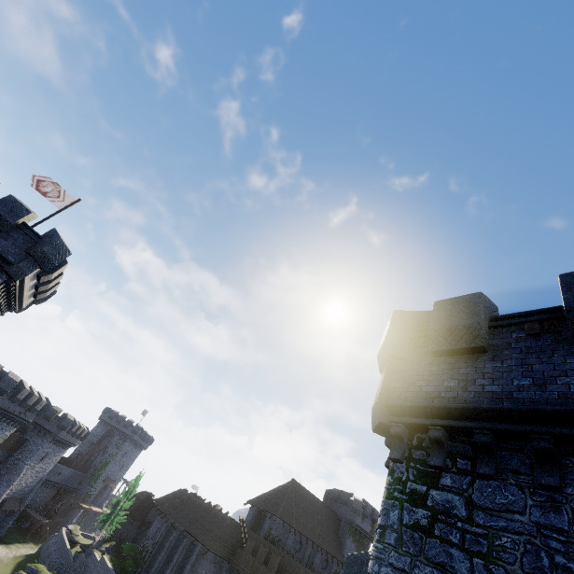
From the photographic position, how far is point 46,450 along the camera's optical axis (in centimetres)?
4747

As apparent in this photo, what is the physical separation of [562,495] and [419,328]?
5113 millimetres

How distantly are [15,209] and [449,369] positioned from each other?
2255cm

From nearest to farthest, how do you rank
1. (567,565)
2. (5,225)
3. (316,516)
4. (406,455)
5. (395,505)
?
(567,565)
(395,505)
(406,455)
(5,225)
(316,516)

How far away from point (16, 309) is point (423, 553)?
96.7 feet

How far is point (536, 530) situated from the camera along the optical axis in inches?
200

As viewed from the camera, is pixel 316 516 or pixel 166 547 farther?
pixel 316 516

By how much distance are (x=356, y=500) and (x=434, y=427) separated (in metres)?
52.3

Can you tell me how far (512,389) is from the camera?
21.4 ft

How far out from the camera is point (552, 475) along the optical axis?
17.6ft

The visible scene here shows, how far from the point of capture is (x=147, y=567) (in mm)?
34349

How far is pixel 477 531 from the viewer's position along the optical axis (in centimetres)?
556

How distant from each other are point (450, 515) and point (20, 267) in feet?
72.0

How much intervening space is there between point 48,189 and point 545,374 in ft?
91.0

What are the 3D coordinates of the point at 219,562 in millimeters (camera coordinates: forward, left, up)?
(30333, 6858, -28346)

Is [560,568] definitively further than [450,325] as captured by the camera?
No

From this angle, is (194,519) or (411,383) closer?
(411,383)

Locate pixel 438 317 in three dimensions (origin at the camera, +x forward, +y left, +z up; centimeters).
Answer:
(877, -445, -93)

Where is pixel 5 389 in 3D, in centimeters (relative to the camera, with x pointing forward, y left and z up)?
(3237, 3072, -1129)

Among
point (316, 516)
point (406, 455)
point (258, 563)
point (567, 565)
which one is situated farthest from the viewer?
point (316, 516)

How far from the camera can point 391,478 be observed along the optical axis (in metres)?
7.38

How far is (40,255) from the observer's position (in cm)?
1728

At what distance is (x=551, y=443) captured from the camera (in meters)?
5.52
